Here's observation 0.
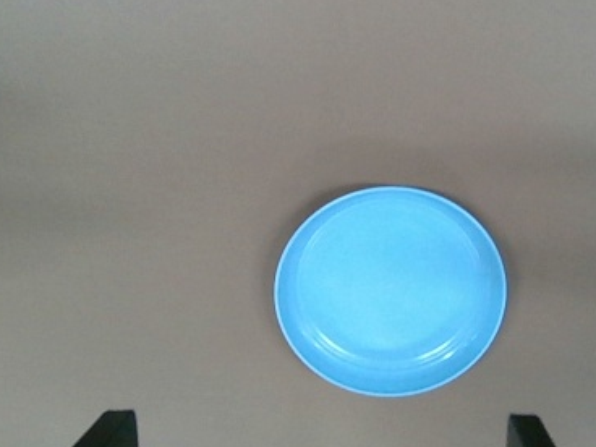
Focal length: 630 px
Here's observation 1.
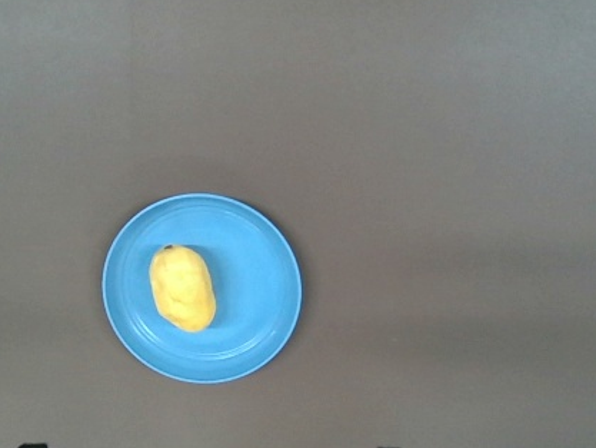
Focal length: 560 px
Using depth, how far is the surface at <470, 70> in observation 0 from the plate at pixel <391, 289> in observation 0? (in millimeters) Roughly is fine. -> Approximately 199 mm
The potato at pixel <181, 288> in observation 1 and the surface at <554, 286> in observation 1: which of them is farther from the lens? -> The surface at <554, 286> in observation 1
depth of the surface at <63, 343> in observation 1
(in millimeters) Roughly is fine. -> Approximately 570 mm
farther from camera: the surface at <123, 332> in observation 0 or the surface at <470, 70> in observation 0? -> The surface at <123, 332> in observation 0
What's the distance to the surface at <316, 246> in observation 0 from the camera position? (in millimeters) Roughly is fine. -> Approximately 540 mm
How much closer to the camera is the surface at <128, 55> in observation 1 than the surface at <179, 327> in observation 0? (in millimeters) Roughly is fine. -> 80 mm
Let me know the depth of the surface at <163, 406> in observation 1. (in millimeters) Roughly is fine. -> Approximately 590 mm
